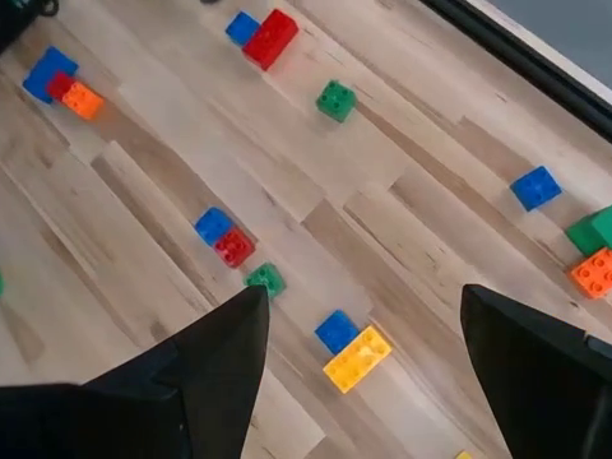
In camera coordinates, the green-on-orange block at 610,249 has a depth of 14.8 inches.
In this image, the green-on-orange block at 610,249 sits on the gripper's right.
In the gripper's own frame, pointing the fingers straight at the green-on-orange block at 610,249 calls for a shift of 9.6 inches right and 3.6 inches down.
